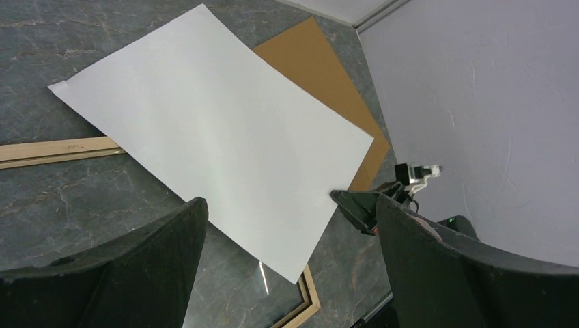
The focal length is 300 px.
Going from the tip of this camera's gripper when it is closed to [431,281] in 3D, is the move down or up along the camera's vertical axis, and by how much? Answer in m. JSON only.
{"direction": "down", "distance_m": 0.017}

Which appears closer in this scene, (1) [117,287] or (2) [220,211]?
(1) [117,287]

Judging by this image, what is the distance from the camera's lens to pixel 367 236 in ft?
2.20

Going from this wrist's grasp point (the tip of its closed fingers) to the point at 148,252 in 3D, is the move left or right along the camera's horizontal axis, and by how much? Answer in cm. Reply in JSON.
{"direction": "left", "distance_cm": 4.2}

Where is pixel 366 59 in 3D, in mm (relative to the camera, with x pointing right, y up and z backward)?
(227, 329, -917)

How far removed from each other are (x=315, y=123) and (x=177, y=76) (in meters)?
0.25

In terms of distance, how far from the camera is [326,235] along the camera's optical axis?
583mm

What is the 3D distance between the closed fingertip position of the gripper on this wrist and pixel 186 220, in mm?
52

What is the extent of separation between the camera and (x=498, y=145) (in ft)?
2.34

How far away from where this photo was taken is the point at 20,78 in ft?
1.04

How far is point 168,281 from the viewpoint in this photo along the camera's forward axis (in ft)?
0.33

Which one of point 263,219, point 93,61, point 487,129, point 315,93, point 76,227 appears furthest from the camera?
point 487,129

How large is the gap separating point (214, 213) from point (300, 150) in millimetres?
189

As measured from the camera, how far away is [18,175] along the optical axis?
29.8cm

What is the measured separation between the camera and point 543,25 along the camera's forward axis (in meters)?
0.63

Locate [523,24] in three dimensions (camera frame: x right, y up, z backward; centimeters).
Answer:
(51.3, 31.3, -65.4)

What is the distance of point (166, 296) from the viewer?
100 millimetres

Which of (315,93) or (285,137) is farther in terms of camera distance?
(315,93)

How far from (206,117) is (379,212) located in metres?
0.37

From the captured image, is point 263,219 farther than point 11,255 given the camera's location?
Yes

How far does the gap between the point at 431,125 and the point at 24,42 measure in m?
0.84

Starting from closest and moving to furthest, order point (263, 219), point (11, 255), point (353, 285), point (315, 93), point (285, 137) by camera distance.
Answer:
1. point (11, 255)
2. point (263, 219)
3. point (285, 137)
4. point (353, 285)
5. point (315, 93)

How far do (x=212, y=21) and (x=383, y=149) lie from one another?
53.5 cm

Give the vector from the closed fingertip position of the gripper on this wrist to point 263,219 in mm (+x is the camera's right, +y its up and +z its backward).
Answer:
(-46, -66, -312)

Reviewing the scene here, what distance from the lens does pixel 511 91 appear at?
0.68m

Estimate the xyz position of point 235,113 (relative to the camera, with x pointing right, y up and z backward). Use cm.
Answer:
(-9.7, 8.5, -48.6)

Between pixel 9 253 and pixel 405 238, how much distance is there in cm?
36.3
